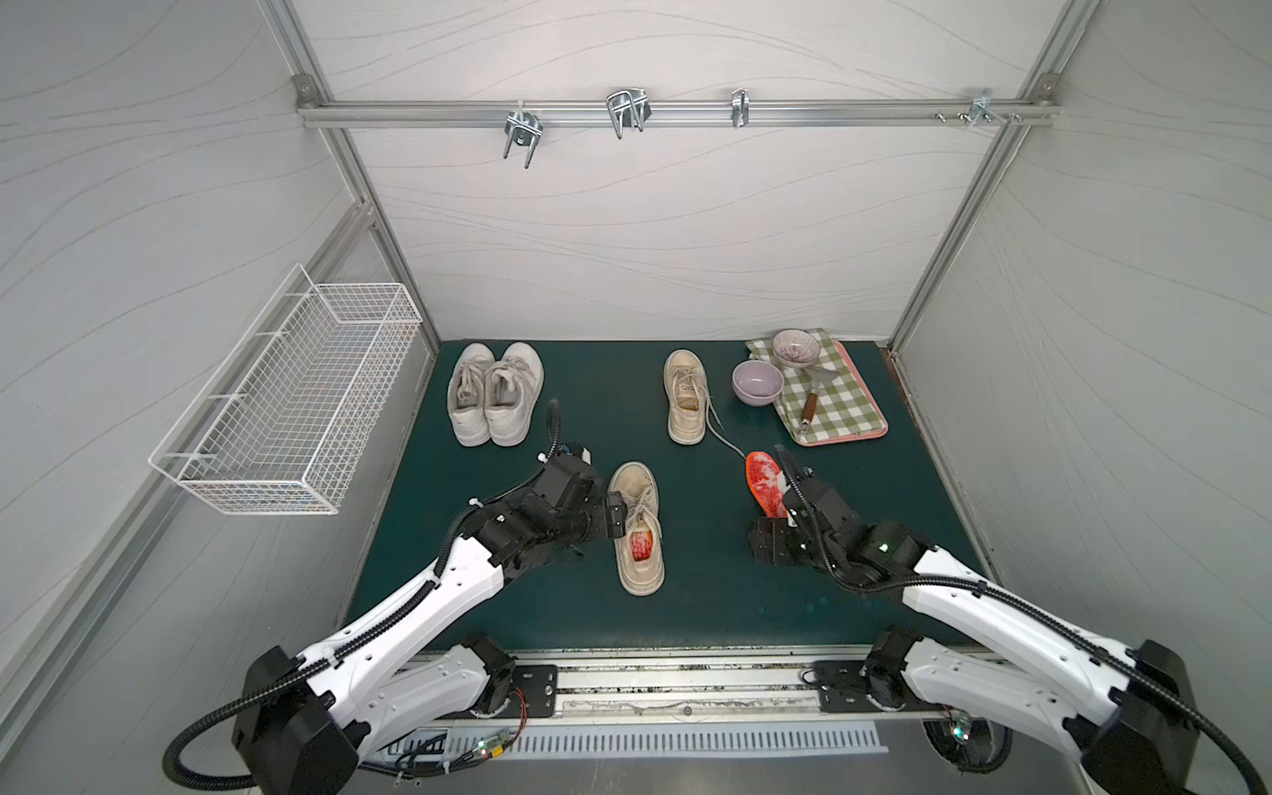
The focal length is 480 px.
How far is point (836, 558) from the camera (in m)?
0.595
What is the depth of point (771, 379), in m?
1.111
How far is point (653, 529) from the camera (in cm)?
84.7
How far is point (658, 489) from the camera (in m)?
0.968
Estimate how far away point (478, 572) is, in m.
0.501
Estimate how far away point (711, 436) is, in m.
1.065
